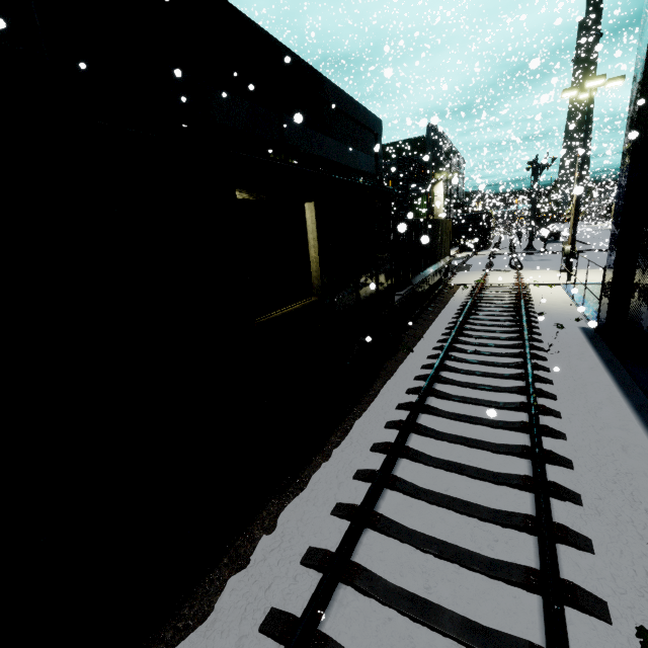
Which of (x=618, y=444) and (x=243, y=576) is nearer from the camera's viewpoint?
(x=243, y=576)

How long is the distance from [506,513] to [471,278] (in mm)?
20417

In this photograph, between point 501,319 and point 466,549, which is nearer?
point 466,549

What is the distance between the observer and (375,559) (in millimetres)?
3871

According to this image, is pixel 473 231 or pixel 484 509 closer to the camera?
pixel 484 509

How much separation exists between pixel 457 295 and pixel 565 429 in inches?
520

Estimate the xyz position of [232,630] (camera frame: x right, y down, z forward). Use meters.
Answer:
(-0.95, 3.16, 3.35)

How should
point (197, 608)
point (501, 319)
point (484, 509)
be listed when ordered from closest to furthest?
point (197, 608), point (484, 509), point (501, 319)

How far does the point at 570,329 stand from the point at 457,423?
800 cm

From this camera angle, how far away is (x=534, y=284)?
19.1m

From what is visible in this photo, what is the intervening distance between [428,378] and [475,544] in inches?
160

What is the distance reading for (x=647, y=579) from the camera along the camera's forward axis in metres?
3.50

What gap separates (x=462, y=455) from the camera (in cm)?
552

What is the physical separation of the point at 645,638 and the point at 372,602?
2.44 m

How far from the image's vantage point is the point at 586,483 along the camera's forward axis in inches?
186

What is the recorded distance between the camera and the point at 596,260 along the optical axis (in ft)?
89.8

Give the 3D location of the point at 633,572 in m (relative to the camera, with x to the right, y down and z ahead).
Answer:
(3.39, 2.72, 3.55)

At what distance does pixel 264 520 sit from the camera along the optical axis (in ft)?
15.3

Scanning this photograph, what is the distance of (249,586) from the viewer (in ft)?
12.4

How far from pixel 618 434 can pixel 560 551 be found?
3373 millimetres

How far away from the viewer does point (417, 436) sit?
6082 mm

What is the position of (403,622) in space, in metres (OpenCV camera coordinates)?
(0.80, 3.00, 3.26)

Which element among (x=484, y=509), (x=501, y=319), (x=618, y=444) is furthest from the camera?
(x=501, y=319)
